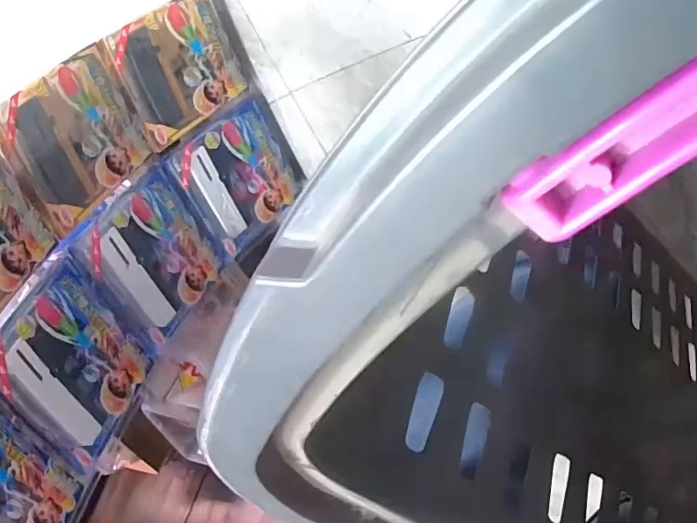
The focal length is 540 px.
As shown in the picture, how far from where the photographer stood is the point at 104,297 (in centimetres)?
48.4

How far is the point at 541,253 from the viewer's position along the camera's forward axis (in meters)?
0.38

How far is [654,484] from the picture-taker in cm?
31.8

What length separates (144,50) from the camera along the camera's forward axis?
0.52m
